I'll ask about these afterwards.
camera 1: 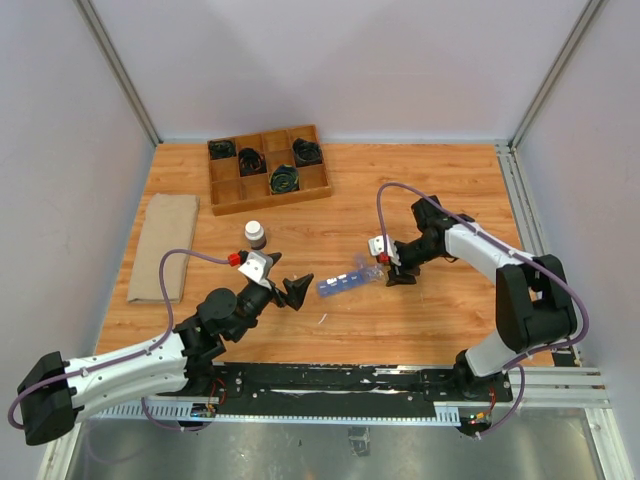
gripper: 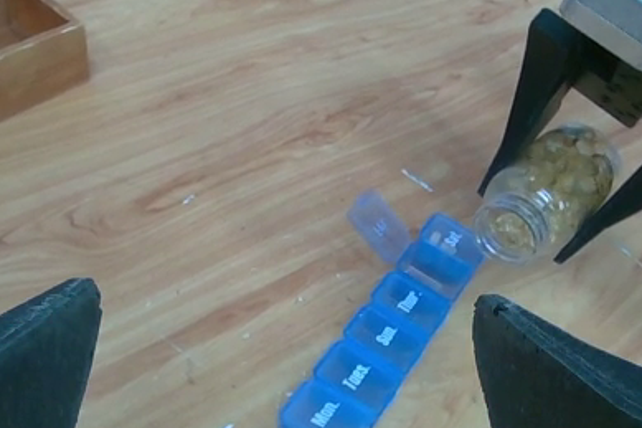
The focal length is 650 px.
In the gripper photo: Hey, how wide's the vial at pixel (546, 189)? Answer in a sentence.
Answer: A gripper closing on the vial at pixel (546, 189) needs an opening of about 4.6 centimetres.
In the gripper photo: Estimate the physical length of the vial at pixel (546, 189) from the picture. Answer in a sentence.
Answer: From one end to the other, the vial at pixel (546, 189) is roughly 9.0 centimetres.
